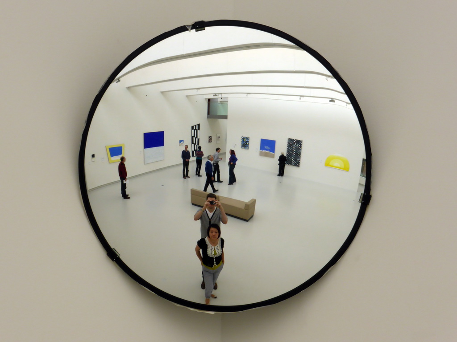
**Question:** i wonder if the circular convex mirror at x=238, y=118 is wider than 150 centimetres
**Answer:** No

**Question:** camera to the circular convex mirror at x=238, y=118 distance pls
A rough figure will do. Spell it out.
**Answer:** Seventy-three centimetres

